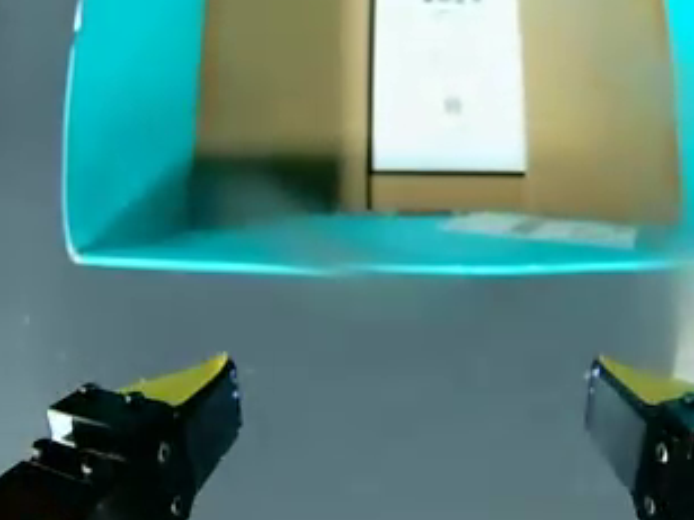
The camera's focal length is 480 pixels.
Query: closer to camera: the spot at pixel (x=611, y=138) or the teal box at (x=127, y=73)?
a. the spot at pixel (x=611, y=138)
b. the teal box at (x=127, y=73)
Result: b
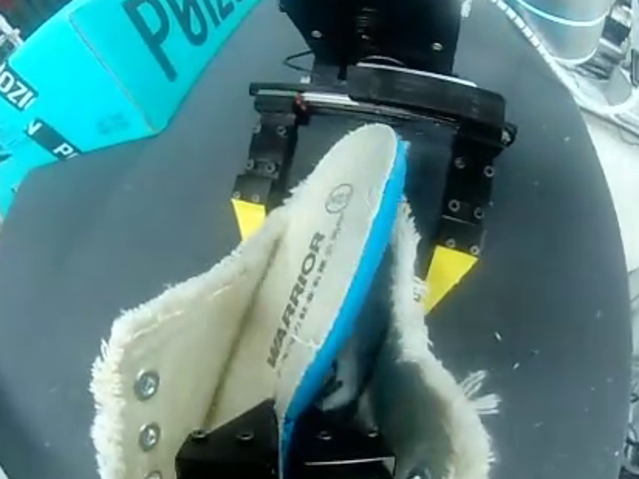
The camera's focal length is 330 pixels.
Query: closer to camera: the spot at pixel (x=237, y=167) or the spot at pixel (x=517, y=476)?
a. the spot at pixel (x=517, y=476)
b. the spot at pixel (x=237, y=167)
Result: a
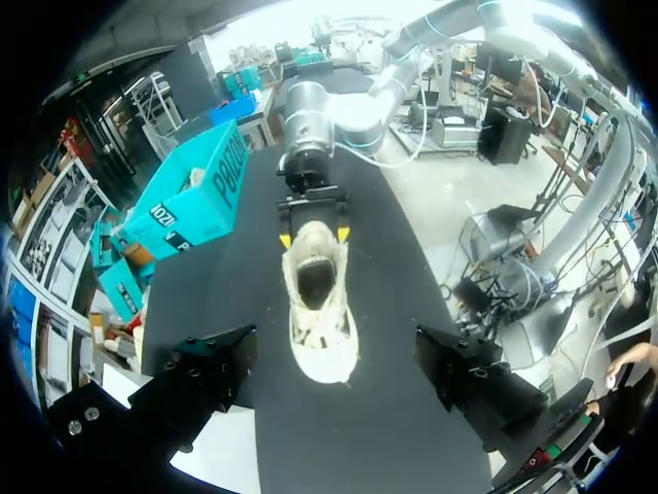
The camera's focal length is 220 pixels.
Query: closer to camera: the sneaker at (x=321, y=298) or the spot at pixel (x=395, y=165)?
a. the sneaker at (x=321, y=298)
b. the spot at pixel (x=395, y=165)
Result: a
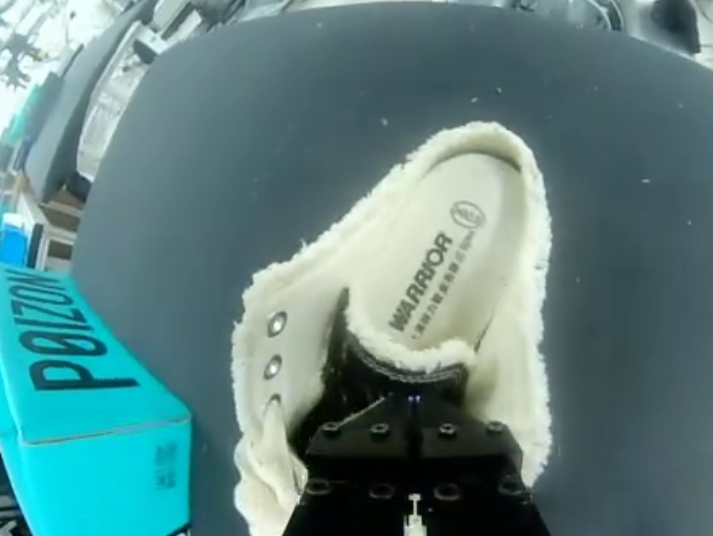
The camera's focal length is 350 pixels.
Query: closer to camera: the spot at pixel (x=529, y=281) or the spot at pixel (x=616, y=136)?
a. the spot at pixel (x=616, y=136)
b. the spot at pixel (x=529, y=281)
Result: b
